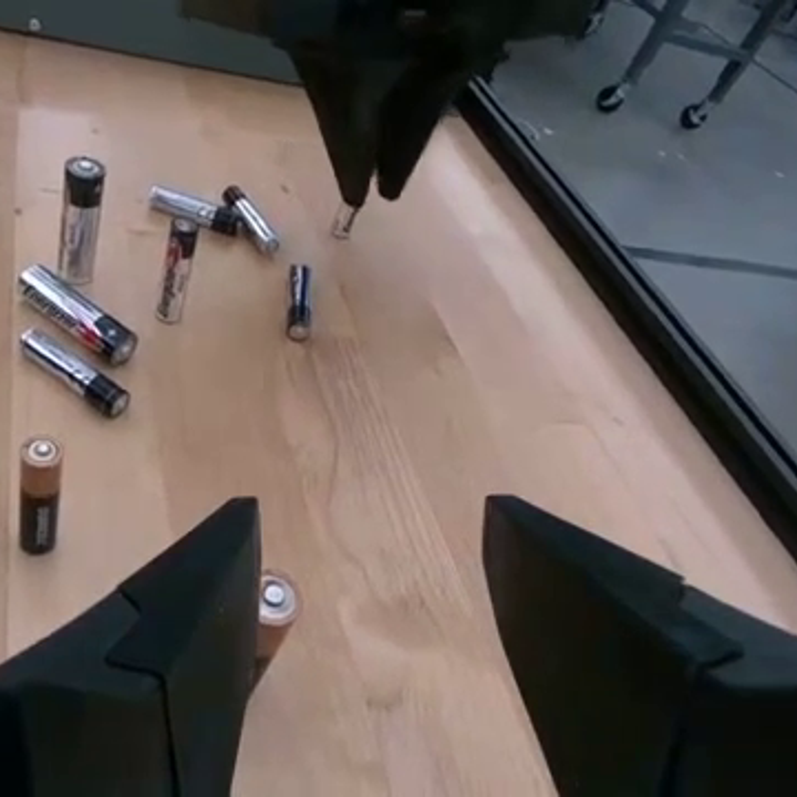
If the brown battery at column 277, row 585 and the copper-topped dark battery at column 40, row 457 exchange spots in this image, where does the copper-topped dark battery at column 40, row 457 sit relative to the brown battery at column 277, row 585, left or right? -> right
Which side of the brown battery at column 277, row 585, right or left, should a spoon go if it must sit between the brown battery at column 277, row 585 and the copper-topped dark battery at column 40, row 457 in the picture? -> left
Ranking the objects by how close they appear to the image's bottom edge, closest first, does the copper-topped dark battery at column 40, row 457 rank above the brown battery at column 277, row 585? -> no
